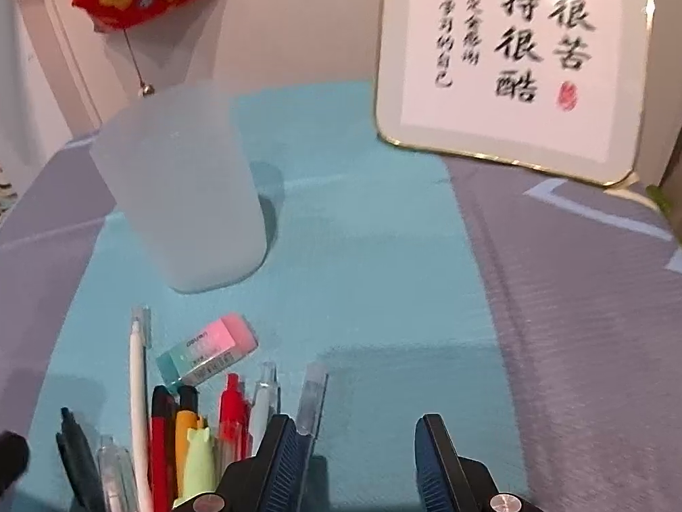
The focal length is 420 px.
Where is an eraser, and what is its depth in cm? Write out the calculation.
Location: (206, 347)
Edges: (196, 334), (219, 373)
Apparent size = √((219 - 196)² + (373 - 334)²) = 45 px
Actual size ≈ 2.1 cm
Depth = focal length × actual size / apparent size = 420 × 2.1 / 45 = 19.6 cm
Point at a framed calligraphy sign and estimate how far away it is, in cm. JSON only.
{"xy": [518, 11], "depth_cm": 20.7}
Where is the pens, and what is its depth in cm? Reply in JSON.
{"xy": [196, 444], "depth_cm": 15.3}
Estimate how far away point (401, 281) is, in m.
0.212
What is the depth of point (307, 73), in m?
0.546
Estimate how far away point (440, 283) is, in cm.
20.9
